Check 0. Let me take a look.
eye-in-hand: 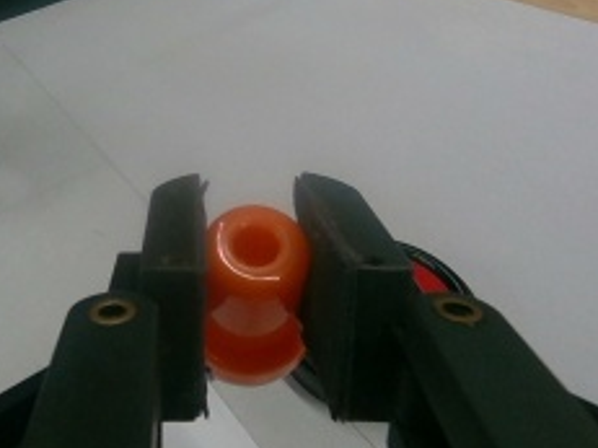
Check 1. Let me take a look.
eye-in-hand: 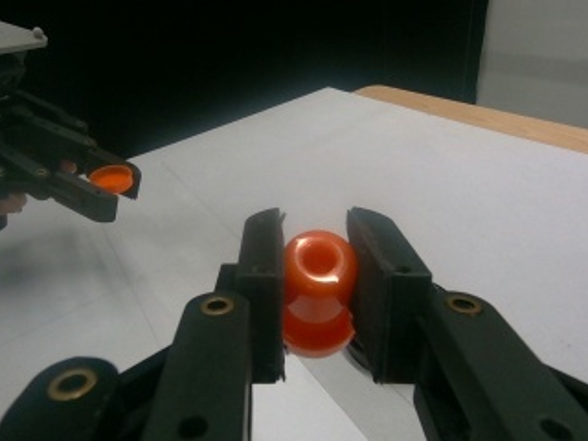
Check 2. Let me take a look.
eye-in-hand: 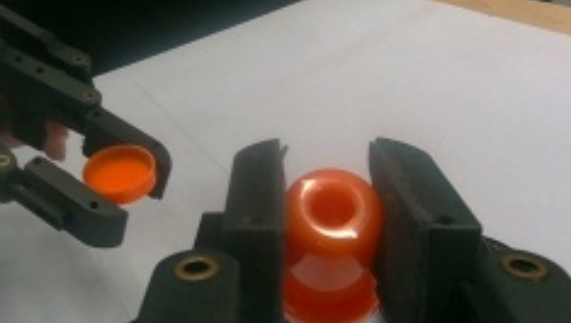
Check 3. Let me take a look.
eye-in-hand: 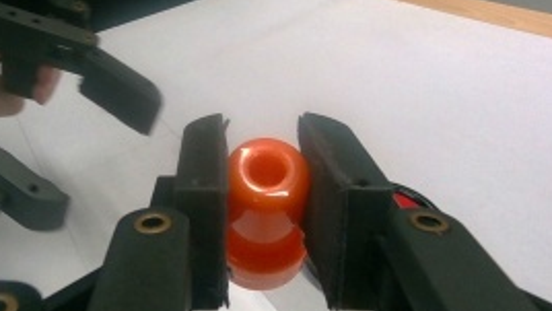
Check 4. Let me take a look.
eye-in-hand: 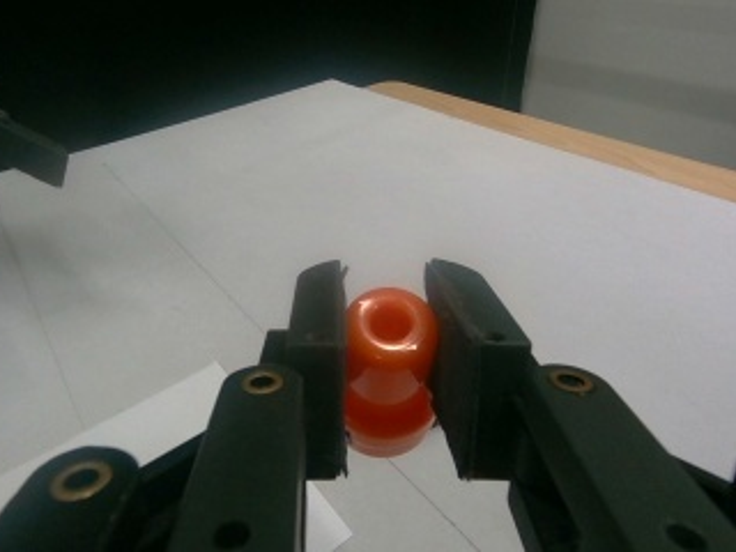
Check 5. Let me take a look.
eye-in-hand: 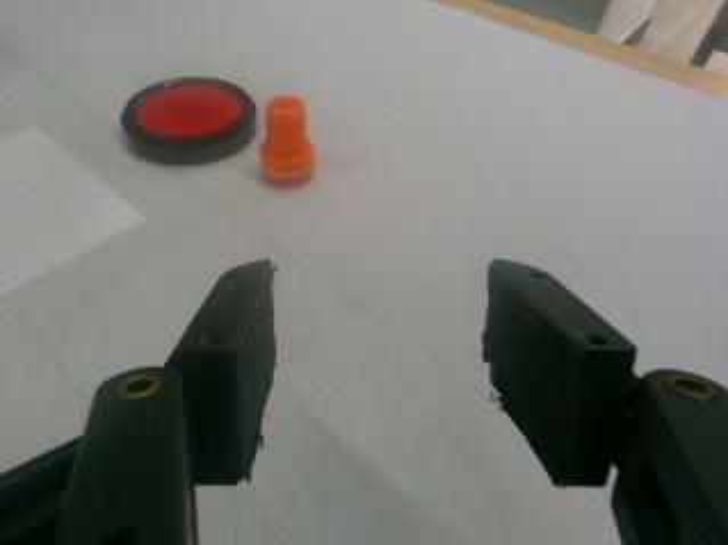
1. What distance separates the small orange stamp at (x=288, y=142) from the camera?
8.8 in
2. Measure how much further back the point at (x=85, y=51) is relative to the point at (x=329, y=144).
2.2 in
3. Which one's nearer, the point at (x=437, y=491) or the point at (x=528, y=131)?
the point at (x=437, y=491)
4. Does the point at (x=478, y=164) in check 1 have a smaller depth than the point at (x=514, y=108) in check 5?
no
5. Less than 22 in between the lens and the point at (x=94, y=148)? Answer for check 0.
yes
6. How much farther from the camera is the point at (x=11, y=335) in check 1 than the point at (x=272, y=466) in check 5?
5.0 in
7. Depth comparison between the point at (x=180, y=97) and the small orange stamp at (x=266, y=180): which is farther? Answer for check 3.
the point at (x=180, y=97)
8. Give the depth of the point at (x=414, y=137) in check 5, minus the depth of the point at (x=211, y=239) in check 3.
7.9 in
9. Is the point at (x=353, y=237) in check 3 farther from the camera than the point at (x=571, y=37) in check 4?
no
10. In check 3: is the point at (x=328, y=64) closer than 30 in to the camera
yes
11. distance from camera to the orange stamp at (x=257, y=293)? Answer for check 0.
3.5 in
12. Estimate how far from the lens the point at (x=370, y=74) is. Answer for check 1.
43.9 in
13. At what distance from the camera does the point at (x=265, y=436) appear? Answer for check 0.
7.2 in
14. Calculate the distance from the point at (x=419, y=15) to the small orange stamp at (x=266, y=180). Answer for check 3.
16.0 in
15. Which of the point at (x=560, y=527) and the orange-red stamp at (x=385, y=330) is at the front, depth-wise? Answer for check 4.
the point at (x=560, y=527)
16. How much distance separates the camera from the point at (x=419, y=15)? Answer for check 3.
17.6 in
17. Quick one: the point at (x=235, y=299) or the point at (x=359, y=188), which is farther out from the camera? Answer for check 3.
the point at (x=235, y=299)
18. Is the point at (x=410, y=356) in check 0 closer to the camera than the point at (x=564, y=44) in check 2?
yes
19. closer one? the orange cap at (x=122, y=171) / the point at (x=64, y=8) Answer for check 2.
the orange cap at (x=122, y=171)
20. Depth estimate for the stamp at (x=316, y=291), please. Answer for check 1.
3.1 in
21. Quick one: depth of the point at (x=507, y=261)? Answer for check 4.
11.8 in
